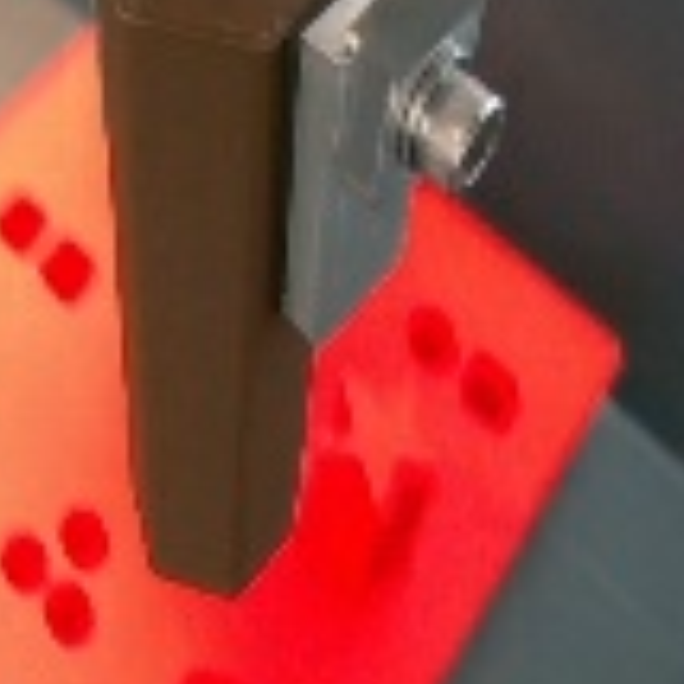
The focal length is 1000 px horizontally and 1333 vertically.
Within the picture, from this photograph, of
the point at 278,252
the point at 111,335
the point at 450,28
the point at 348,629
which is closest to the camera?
the point at 450,28

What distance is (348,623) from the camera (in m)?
0.321

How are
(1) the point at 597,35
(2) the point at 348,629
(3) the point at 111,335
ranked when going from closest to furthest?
(2) the point at 348,629 < (3) the point at 111,335 < (1) the point at 597,35

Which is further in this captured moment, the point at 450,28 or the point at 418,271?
the point at 418,271

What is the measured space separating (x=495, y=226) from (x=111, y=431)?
0.190 metres

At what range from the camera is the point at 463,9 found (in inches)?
4.51

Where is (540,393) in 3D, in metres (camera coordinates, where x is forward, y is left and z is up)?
(0.371, -0.070, -0.014)

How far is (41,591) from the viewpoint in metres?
0.307

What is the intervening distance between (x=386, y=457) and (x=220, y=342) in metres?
0.152

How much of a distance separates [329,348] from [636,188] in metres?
0.127

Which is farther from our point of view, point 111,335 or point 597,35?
point 597,35

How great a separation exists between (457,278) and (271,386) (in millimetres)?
242

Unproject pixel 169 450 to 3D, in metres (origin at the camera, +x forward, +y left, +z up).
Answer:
(0.161, 0.028, -0.013)

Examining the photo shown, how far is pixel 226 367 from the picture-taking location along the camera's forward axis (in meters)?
0.145

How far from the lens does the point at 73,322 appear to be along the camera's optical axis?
35.2cm

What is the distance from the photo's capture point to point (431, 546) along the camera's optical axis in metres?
0.337

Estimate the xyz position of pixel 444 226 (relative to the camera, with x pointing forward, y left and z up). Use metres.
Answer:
(0.398, -0.038, 0.033)

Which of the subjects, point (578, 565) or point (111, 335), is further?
point (578, 565)

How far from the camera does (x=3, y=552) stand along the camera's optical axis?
31.1cm

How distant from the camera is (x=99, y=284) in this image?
1.184 feet

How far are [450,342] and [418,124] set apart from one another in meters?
0.266

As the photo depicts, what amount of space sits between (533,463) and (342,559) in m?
0.083

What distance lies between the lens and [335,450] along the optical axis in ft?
0.953
